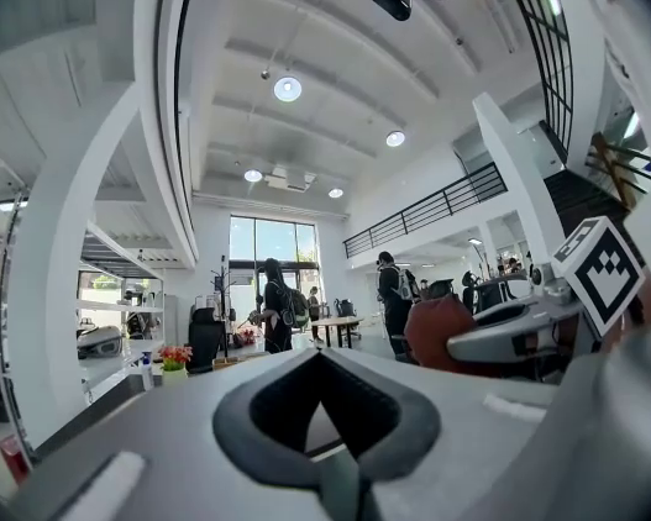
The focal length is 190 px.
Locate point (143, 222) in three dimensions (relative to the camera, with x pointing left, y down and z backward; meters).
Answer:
(3.145, -0.634, -2.369)

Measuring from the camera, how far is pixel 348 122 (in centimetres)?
398.2

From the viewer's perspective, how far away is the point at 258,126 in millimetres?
3862

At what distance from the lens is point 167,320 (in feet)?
12.23

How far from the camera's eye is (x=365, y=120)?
3922 mm

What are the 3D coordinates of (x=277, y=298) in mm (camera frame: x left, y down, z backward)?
(542, 430, -2037)

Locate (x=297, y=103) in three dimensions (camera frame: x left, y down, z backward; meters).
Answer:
(0.601, -3.552, -3.369)

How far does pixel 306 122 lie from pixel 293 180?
6.250 ft

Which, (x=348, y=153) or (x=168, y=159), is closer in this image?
(x=168, y=159)

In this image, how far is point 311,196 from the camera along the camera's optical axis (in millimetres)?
6663

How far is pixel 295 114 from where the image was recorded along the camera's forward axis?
3.64 m

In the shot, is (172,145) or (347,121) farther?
(347,121)

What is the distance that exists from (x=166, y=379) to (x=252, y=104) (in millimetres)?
4944

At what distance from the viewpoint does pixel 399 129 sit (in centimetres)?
413.1

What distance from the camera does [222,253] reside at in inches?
203.61

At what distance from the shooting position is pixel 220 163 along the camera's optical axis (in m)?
4.81

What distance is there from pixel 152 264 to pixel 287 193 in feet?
16.00

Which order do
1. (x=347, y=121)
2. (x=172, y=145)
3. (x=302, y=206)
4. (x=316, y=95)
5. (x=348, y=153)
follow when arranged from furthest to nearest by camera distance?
(x=302, y=206) > (x=348, y=153) > (x=347, y=121) > (x=316, y=95) > (x=172, y=145)

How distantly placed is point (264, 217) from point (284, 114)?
3.54 m

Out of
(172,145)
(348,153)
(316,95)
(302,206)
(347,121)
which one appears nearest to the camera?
(172,145)

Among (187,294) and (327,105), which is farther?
(187,294)

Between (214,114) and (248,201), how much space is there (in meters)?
2.79

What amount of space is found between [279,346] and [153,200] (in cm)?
224.5
